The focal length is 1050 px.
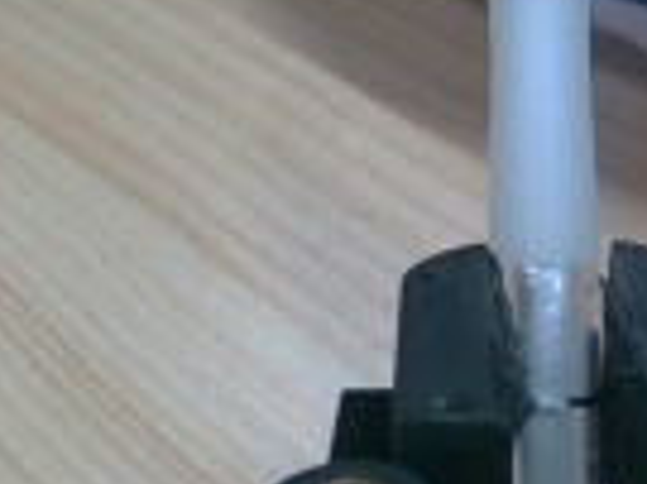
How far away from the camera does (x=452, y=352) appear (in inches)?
3.24

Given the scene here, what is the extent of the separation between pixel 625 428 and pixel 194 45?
14.9 cm

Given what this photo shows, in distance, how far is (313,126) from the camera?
19.2cm

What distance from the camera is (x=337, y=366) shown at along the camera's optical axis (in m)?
0.158

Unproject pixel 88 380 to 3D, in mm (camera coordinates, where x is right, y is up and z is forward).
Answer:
(-35, -21, 165)

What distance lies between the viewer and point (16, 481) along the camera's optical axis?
15.7cm

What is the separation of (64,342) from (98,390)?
0.012 m

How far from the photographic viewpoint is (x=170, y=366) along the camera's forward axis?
0.164 meters

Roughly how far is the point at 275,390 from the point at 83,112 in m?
0.076

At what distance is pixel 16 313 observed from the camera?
17.7 centimetres

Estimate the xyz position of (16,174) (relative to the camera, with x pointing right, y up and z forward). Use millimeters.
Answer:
(-54, 12, 198)

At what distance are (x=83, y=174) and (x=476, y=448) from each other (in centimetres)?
13.5

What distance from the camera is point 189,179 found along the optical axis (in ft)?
0.622

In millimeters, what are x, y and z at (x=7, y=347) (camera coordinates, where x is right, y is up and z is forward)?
(-49, -17, 173)

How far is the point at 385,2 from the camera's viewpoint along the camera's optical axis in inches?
8.30

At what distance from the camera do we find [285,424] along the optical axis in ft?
0.506
